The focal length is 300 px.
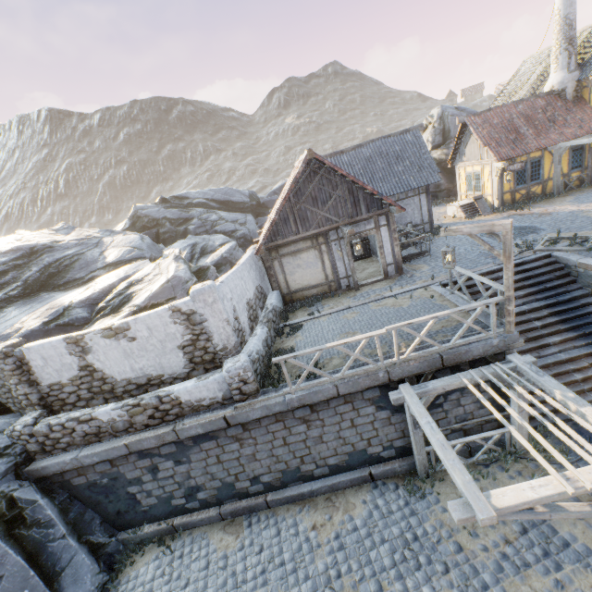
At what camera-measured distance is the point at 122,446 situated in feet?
26.8

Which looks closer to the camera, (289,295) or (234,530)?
(234,530)

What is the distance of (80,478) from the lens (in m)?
8.62

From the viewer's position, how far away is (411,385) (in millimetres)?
8062

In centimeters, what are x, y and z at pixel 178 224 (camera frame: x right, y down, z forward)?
(-1083, -658, 2717)

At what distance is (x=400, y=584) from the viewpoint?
253 inches

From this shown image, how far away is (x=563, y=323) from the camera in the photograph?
10.0m

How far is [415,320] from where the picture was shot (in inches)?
294

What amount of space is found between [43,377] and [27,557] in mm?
4371

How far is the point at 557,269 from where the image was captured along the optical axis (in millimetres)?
10992

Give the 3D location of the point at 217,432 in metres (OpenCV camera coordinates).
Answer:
(-2.22, 3.87, 8.40)

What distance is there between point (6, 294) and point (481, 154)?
91.8 feet

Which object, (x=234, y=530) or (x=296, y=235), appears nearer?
(x=234, y=530)

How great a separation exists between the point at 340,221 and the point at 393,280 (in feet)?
11.7

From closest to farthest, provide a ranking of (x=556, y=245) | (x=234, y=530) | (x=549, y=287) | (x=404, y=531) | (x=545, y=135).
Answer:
1. (x=404, y=531)
2. (x=234, y=530)
3. (x=549, y=287)
4. (x=556, y=245)
5. (x=545, y=135)

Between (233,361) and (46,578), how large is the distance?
699cm

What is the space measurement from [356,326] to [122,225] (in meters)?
27.4

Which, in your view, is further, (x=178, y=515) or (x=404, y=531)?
(x=178, y=515)

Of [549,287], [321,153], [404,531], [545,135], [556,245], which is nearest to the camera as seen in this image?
[404,531]

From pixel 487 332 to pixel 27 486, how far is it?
1305cm

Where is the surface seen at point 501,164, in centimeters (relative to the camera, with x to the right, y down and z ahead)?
(1130, -724, 1625)

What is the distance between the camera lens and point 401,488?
8.20m

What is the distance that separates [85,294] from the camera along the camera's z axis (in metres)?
14.4
